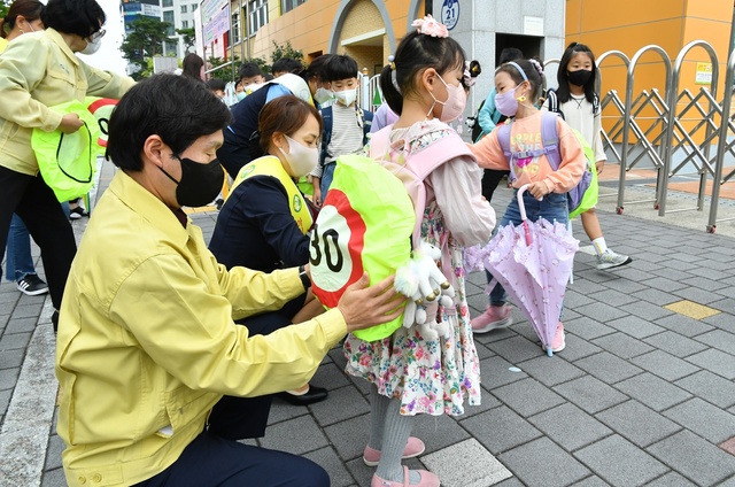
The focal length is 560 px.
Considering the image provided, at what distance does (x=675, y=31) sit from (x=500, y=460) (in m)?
11.2

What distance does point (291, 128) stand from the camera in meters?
2.51

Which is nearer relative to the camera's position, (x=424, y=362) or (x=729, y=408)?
(x=424, y=362)

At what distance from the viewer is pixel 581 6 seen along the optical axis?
41.5ft

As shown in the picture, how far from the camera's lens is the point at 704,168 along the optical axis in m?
6.88

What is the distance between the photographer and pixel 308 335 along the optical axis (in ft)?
4.63

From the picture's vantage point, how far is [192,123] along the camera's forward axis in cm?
137

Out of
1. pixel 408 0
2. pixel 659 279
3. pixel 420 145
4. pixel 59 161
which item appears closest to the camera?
pixel 420 145

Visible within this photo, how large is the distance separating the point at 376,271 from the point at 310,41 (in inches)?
955

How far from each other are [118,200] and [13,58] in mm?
2048

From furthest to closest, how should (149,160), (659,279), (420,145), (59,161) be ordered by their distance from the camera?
(659,279)
(59,161)
(420,145)
(149,160)

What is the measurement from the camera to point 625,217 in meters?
6.62

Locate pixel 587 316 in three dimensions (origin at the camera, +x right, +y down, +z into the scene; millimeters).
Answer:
(1470, 488, 3713)

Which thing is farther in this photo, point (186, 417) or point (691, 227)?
point (691, 227)

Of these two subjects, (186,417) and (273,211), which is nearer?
(186,417)

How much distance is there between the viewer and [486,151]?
336 cm

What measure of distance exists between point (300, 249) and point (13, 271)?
326 centimetres

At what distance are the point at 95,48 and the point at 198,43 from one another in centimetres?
2141

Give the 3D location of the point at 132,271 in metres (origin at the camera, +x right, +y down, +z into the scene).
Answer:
(-0.53, 0.06, 1.24)

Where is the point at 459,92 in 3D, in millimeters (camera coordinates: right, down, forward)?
(336, -548, 2016)

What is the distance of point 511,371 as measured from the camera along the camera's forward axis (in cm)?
301

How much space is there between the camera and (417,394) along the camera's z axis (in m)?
1.89

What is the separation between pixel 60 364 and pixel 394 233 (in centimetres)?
88
